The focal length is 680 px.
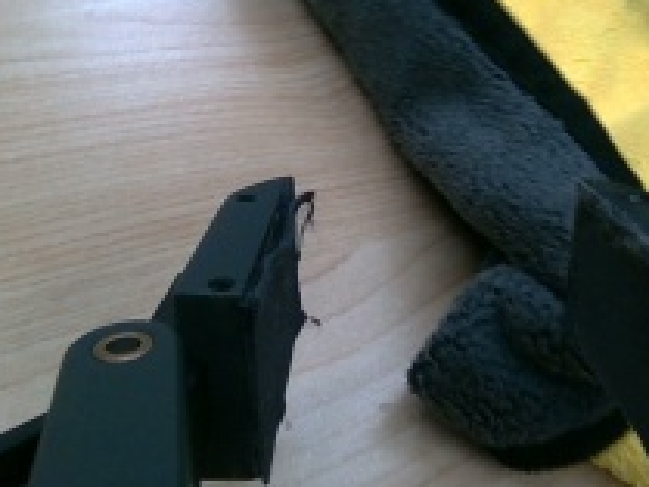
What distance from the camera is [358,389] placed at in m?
0.14

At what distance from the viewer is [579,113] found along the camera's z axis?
0.14m

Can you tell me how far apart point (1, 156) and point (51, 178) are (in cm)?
1.3

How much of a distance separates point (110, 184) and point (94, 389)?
99mm

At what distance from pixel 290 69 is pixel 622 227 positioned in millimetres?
124

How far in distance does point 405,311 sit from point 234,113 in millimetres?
69

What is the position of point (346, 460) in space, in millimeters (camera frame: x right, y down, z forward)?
(4, 41, 127)

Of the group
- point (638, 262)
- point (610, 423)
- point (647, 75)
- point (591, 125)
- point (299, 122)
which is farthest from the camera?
point (647, 75)

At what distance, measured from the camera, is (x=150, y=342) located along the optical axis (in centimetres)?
7.1

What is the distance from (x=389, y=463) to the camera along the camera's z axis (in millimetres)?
128

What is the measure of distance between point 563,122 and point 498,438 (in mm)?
71

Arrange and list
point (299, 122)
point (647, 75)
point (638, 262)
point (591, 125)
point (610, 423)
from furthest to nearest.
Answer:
1. point (647, 75)
2. point (299, 122)
3. point (591, 125)
4. point (610, 423)
5. point (638, 262)

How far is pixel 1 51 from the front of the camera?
0.575 ft

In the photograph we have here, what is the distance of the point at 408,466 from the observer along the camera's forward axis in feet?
0.42

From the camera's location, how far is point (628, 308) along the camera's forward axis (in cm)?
8.2

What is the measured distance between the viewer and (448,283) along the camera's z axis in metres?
0.15

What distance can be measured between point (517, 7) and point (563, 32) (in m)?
0.02

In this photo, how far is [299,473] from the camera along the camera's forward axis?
0.410 ft

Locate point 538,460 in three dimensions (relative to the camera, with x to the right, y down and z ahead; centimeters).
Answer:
(4.2, 4.2, 12.9)

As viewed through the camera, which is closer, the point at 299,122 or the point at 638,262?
the point at 638,262

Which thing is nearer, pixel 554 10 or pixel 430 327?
pixel 430 327

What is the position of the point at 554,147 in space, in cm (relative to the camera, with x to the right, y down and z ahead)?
(5.1, -2.1, 14.4)
